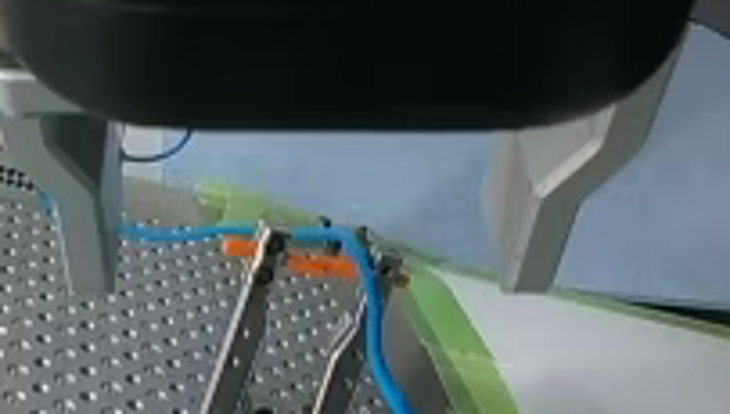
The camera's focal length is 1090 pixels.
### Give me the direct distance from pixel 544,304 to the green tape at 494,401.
0.187 m

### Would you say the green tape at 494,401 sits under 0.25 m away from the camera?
no

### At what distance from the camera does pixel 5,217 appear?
0.572 m

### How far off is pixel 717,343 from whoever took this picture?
0.788 m

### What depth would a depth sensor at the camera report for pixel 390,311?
0.633 m

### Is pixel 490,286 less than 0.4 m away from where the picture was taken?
no

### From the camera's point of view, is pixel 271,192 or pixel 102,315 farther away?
pixel 271,192

